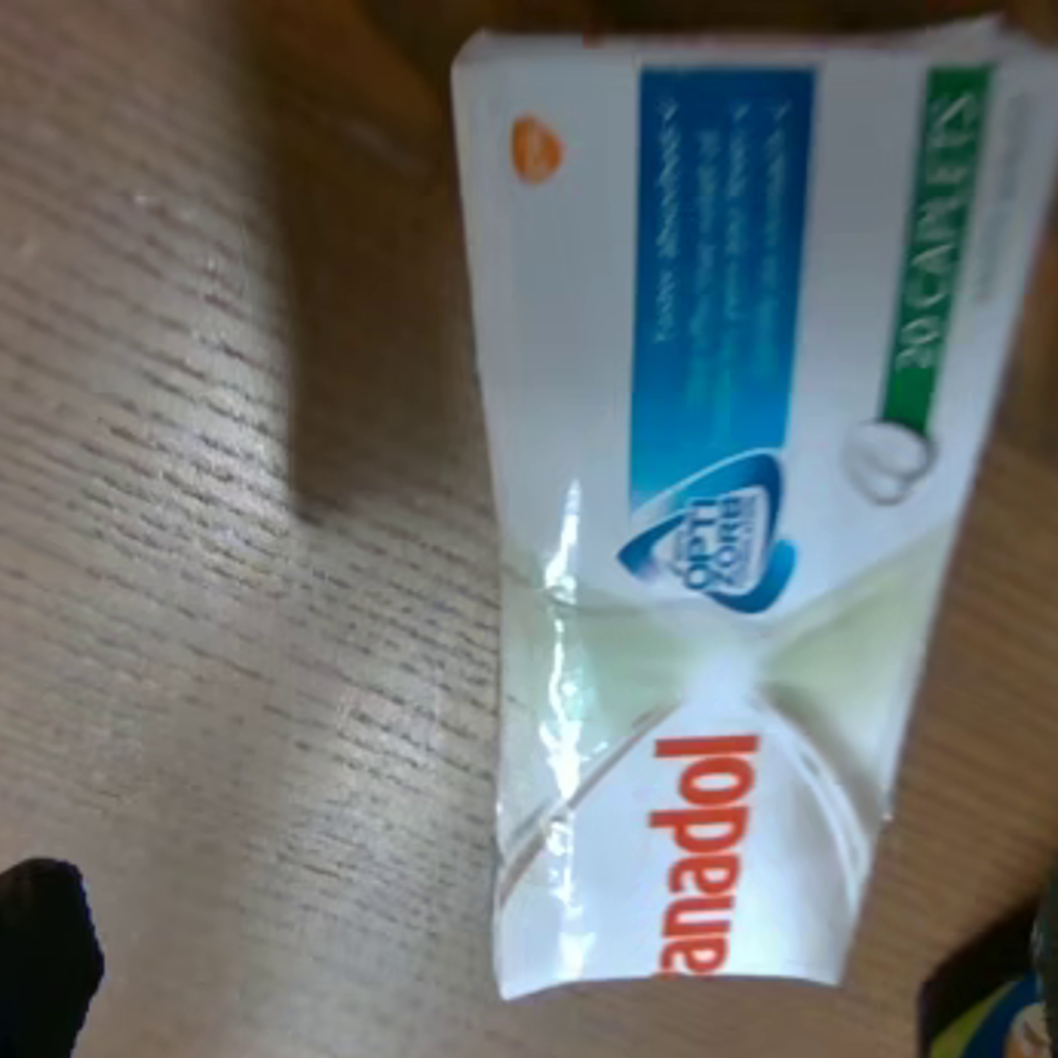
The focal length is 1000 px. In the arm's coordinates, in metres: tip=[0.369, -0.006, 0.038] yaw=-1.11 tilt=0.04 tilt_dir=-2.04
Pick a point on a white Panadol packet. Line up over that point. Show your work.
White Panadol packet: pixel (755, 203)
Where the gripper would land: (533, 776)
Offset right in the image ≈ 0.018 m
Offset up in the image ≈ 0.061 m
Image right, in the arm's axes = (cos(yaw), sin(yaw)) = (cos(-1.11), sin(-1.11)) = (0.445, -0.896)
Image up, in the arm's axes = (-sin(yaw), cos(yaw)) = (0.896, 0.445)
Move = offset right × image right + offset up × image up = 0.018 × (0.445, -0.896) + 0.061 × (0.896, 0.445) = (0.063, 0.011) m
New position = tip + move = (0.369, -0.006) + (0.063, 0.011) = (0.432, 0.005) m
Length of the move = √(0.063² + 0.011²) = 0.064 m
Lined up before the move (within 0.02 m)? 0.064 ≥ 0.02, so no
